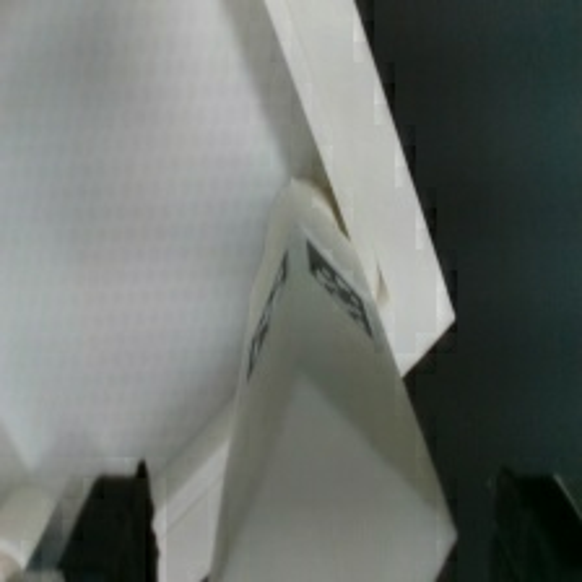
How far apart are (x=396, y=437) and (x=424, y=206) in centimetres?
13.2

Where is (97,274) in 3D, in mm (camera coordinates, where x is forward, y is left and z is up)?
(194, 93, 3)

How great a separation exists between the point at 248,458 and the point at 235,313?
126 millimetres

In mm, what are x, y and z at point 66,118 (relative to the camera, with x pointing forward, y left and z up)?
(181, 101, 42)

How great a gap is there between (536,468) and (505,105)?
0.110 m

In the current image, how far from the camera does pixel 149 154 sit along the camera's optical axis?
0.185 metres

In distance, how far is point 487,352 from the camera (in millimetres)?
206

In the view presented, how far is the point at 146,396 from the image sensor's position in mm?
204

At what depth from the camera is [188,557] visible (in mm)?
190

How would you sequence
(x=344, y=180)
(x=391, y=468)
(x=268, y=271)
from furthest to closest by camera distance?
(x=344, y=180) → (x=268, y=271) → (x=391, y=468)

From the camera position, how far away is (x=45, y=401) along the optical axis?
0.668ft

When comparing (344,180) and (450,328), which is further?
(450,328)

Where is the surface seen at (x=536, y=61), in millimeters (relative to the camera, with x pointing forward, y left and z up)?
(183, -107, 56)

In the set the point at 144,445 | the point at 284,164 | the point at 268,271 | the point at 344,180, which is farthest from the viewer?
the point at 144,445

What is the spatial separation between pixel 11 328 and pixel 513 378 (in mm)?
246

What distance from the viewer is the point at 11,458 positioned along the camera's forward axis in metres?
0.207

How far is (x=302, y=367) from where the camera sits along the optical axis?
2.49 inches

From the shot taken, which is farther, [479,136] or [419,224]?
[479,136]

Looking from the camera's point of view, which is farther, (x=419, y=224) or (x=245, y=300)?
(x=245, y=300)

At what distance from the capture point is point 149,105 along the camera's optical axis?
181mm

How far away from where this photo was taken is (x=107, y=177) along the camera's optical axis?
18.6 cm
